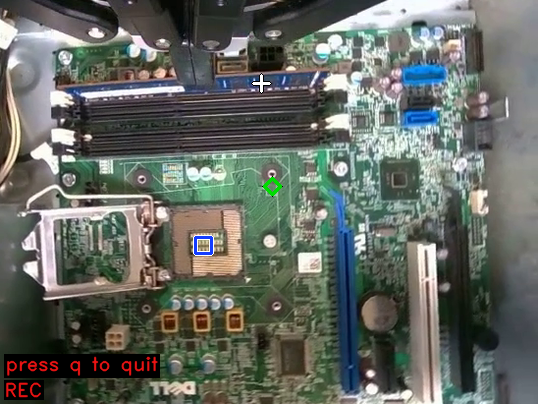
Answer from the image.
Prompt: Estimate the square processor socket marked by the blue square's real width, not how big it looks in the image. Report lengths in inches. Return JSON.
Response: {"result_in": 1.5}

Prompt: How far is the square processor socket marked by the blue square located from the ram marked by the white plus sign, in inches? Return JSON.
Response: {"result_in": 3.7}

